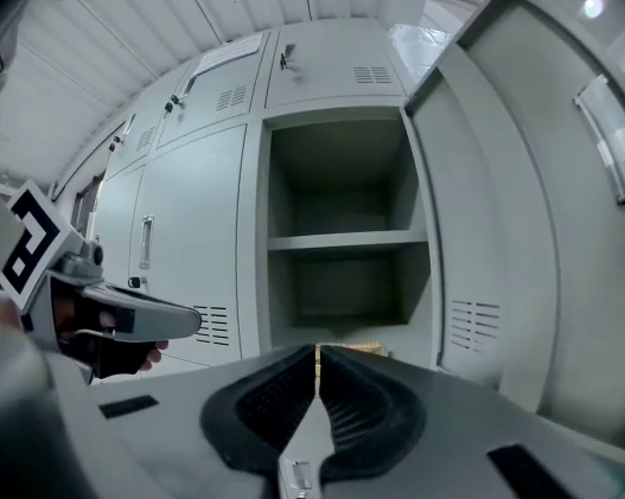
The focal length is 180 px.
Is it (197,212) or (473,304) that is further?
(197,212)

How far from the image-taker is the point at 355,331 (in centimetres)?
41.9

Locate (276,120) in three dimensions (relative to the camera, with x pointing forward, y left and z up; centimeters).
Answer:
(27.7, 6.5, 22.9)

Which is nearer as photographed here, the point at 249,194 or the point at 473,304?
the point at 473,304

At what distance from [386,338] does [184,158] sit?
23.56 inches

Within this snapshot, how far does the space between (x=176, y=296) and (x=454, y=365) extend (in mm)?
431

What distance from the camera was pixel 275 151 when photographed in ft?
1.229

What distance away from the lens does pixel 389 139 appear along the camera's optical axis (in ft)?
1.129

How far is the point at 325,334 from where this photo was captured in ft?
1.352

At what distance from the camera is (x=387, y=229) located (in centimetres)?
59.5

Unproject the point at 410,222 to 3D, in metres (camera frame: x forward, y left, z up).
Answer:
(0.385, -0.231, 0.065)

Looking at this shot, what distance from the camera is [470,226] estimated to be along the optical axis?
15.8 cm

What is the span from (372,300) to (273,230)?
42.3 centimetres

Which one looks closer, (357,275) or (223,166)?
(223,166)

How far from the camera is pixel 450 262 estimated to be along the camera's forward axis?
0.191 metres

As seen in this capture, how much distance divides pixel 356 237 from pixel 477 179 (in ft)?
0.598

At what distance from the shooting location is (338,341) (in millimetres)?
362
